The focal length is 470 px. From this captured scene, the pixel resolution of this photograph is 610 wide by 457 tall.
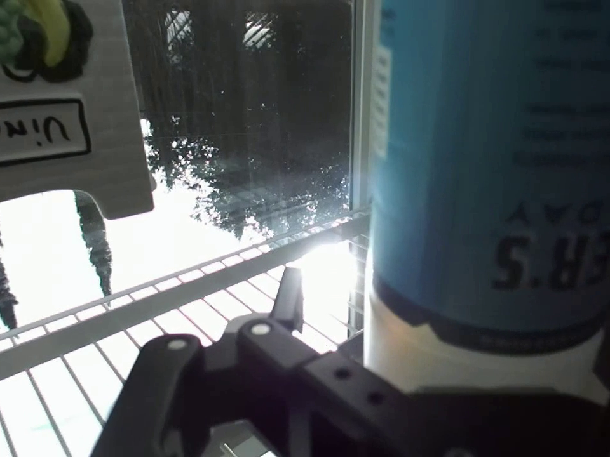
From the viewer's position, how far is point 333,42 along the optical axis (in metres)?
0.616

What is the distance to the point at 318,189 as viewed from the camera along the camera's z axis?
685 millimetres

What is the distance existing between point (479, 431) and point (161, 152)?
0.497 meters

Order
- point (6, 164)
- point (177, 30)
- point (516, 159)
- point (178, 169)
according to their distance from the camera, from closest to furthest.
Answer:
point (516, 159) < point (6, 164) < point (177, 30) < point (178, 169)

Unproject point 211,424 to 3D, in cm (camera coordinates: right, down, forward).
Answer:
(-2.3, 4.9, 11.7)

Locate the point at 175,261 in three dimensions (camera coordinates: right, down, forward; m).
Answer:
(-0.152, 0.040, 0.565)

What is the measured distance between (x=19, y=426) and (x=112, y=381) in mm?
63

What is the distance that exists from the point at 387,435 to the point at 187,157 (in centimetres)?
50.9

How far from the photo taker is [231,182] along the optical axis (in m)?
0.593

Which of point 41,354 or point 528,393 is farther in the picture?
point 41,354

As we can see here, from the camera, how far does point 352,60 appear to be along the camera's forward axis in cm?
63.7

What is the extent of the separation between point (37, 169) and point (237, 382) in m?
0.188

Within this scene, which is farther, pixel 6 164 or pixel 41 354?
pixel 41 354

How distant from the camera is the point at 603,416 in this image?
7.4 cm

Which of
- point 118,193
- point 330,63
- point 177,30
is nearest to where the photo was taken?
point 118,193

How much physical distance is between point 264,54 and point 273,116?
7.5cm

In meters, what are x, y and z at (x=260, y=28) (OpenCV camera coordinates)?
(-0.051, -0.231, 0.544)

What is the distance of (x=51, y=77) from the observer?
237mm

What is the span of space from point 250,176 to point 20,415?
1.162 feet

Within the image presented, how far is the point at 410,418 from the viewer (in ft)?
0.247

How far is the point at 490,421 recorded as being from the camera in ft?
0.276

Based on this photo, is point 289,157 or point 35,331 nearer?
point 35,331

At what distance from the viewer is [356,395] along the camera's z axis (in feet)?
0.276
